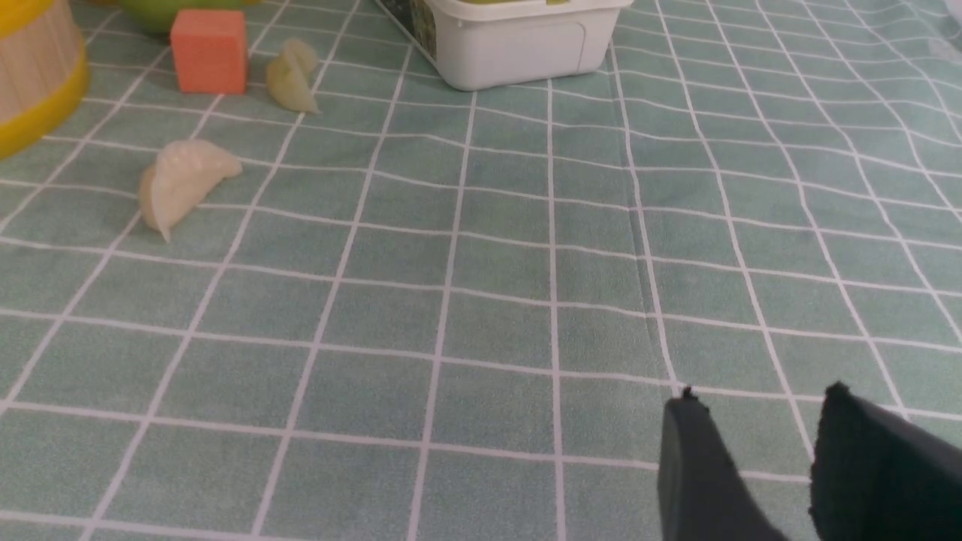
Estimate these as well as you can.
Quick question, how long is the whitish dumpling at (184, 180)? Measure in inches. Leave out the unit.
1.9

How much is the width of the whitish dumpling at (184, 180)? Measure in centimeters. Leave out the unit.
2.9

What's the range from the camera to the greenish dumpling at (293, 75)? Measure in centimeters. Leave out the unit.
38.9

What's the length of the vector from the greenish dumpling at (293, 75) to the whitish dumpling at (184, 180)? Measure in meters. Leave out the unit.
0.110

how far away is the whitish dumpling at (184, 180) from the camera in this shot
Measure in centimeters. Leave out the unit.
30.9

